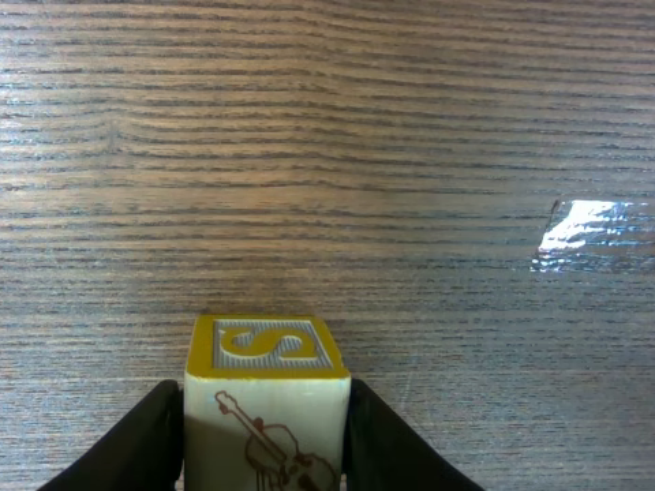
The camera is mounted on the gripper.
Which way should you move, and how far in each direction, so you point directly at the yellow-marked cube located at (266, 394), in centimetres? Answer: 0.1 cm right and 1.5 cm up to line up with the yellow-marked cube located at (266, 394).
